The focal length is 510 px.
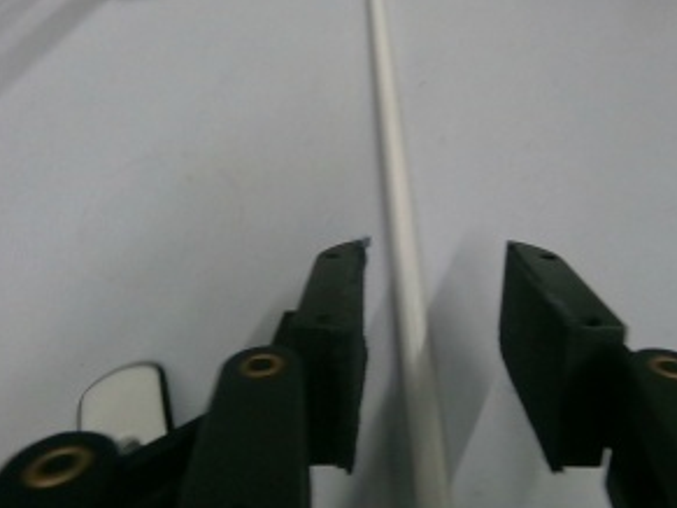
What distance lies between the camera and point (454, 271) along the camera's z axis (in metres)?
0.128

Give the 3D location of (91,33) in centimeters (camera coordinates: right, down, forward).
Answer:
(-7.5, -6.7, 16.2)

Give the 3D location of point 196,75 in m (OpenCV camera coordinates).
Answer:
(-0.042, -0.053, 0.155)

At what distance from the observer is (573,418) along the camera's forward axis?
72mm

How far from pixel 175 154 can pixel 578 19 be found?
0.139 meters

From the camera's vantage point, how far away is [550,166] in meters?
0.141

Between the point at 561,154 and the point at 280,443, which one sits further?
the point at 561,154

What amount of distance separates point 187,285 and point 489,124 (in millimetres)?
96

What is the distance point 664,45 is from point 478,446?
147 millimetres

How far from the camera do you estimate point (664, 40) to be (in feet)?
0.527

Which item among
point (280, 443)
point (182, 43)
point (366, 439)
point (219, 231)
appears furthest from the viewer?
point (182, 43)

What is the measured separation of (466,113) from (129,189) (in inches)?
3.83

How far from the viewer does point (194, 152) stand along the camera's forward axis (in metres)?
0.144

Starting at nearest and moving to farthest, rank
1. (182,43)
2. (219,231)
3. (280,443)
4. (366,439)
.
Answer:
(280,443) → (366,439) → (219,231) → (182,43)

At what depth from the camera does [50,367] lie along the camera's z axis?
12.0cm

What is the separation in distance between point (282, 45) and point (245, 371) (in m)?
0.122

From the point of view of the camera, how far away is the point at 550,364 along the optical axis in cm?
7.5

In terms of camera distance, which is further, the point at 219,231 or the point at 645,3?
the point at 645,3

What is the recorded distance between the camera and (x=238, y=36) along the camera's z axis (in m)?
0.161

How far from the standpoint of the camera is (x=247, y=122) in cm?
14.8

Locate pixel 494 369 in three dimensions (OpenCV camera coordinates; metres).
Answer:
(0.037, 0.027, 0.117)

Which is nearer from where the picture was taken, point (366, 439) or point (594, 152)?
point (366, 439)
